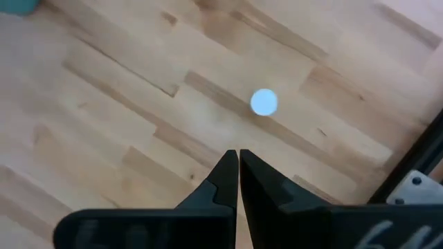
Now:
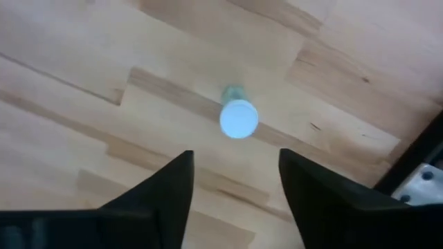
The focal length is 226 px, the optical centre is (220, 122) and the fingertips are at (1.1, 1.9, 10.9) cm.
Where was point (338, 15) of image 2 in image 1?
[339, 49]
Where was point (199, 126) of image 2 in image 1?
[230, 121]
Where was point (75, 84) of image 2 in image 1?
[146, 78]
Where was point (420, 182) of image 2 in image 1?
[411, 186]
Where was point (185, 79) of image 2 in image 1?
[226, 83]
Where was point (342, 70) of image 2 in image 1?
[344, 89]
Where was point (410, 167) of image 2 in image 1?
[402, 174]
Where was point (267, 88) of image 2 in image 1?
[285, 97]
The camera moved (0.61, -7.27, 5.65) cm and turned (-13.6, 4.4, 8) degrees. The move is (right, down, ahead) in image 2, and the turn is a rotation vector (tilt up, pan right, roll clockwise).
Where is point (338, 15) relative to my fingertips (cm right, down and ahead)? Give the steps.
Match in image 1: (339, 49)
Lens distortion: small
Corrected for the turn = (339, 49) rotated by (13.6, -4.4, -8) degrees = (315, -29)
Shift in y = -29 − 15 = -44 px
Pixels from centre = -29 − 122 = -151 px
Depth = (focal length × move down − pixels from centre × move ahead) ÷ shift = (226 × (-7.27) − (-151) × 5.65) ÷ (-44) = (-1643.02 − (-853.15)) ÷ (-44) = -789.87 ÷ (-44) = 18.0 cm
Right of the camera ≈ 9.6 cm
Down from the camera ≈ -8.6 cm
Offset = (right, down, depth) − fingertips = (9.6, -8.6, 18.0) − (1.1, 1.9, 10.9) = (8.5, -10.5, 7.1) cm
Between the fingers? no
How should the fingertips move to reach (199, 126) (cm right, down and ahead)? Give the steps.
Match in image 1: (230, 121)
Lens distortion: small
Corrected for the turn = (230, 121) rotated by (13.6, -4.4, -8) degrees = (209, 66)
Shift in y = 66 − 126 = -60 px
Pixels from centre = 66 − 122 = -56 px
Depth = (focal length × move down − pixels from centre × move ahead) ÷ shift = (226 × (-7.27) − (-56) × 5.65) ÷ (-60) = (-1643.02 − (-316.4)) ÷ (-60) = -1326.62 ÷ (-60) = 22.1 cm
Right of the camera = (x − centre x) × depth ÷ focal length = (199 − 220) × 22.1 ÷ 226 = -2.1 cm
Down from the camera = (y − centre y) × depth ÷ focal length = (126 − 122) × 22.1 ÷ 226 = 0.4 cm
Offset = (right, down, depth) − fingertips = (-2.1, 0.4, 22.1) − (1.1, 1.9, 10.9) = (-3.2, -1.5, 11.2) cm
Between the fingers? no
